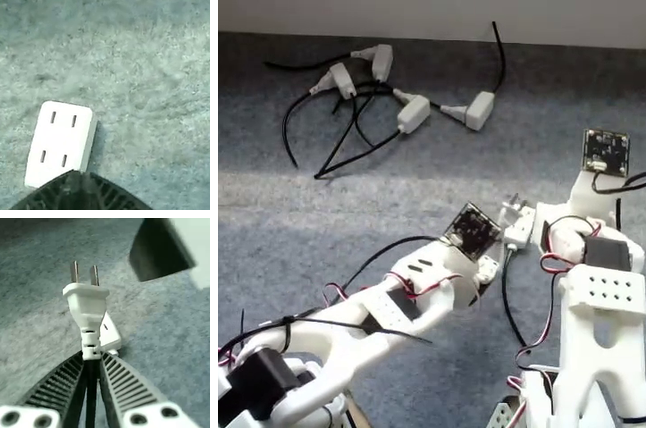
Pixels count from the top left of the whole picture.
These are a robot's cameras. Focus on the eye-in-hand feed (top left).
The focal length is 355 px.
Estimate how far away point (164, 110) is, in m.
0.216
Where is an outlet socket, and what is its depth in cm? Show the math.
Location: (58, 143)
Endpoints: (32, 141), (90, 154)
Size in the image = sqrt((90 - 32)^2 + (154 - 141)^2) = 59 px
Real size ≈ 3.2 cm
Distance = focal length * real size / size in the image = 355 * 3.2 / 59 = 19.3 cm
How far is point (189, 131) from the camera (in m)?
0.213
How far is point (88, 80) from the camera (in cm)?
22.0
